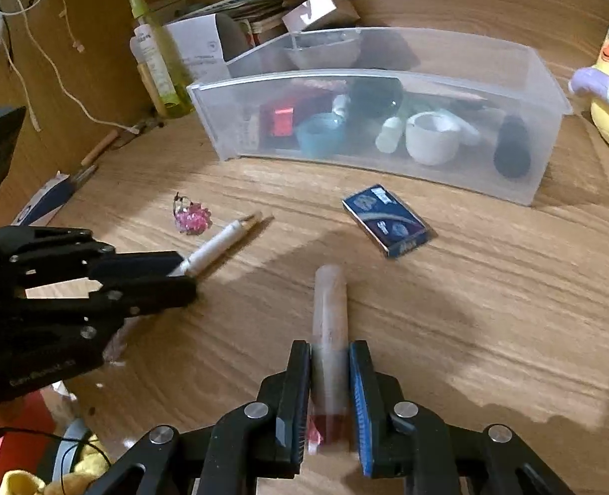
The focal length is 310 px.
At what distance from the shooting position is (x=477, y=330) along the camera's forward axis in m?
0.117

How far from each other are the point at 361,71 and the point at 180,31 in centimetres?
31.4

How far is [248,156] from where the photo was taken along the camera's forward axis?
25.4cm

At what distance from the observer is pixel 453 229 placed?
157mm

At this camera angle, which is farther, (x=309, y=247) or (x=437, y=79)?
(x=309, y=247)

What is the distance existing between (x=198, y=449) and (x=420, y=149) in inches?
7.20

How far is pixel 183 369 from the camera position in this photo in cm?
13.9

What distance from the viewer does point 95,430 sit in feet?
0.401

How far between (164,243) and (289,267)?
0.105 metres

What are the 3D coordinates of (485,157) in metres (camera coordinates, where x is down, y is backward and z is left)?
(-0.054, -0.149, -0.102)

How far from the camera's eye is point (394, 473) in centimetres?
5.8

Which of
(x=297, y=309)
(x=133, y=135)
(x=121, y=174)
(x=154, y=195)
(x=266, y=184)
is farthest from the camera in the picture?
(x=133, y=135)

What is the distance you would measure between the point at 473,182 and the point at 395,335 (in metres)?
0.110

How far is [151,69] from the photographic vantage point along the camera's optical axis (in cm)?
34.3

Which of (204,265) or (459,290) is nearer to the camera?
(459,290)

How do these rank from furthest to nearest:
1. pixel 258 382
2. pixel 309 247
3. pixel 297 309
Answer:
pixel 309 247 > pixel 297 309 > pixel 258 382

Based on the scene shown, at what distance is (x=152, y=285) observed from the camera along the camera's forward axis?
0.464ft

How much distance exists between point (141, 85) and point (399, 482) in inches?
24.29

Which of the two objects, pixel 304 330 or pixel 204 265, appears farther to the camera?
pixel 204 265

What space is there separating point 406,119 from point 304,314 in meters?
0.121

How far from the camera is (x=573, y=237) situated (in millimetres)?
132

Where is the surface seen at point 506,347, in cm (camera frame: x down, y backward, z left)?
(4.2, -10.8, -8.8)

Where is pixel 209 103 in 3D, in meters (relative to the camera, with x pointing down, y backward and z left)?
(-0.114, -0.214, 0.075)
